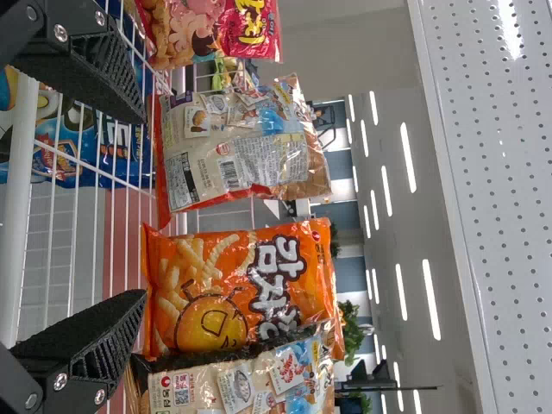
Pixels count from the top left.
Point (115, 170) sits 16.3 inches from the camera.
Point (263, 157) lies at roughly 15.5 inches from the camera.
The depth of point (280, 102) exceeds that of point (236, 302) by 2.3 inches.
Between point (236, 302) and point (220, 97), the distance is 9.4 inches.
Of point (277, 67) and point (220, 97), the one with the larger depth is point (277, 67).
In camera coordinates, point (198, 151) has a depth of 14.9 inches.
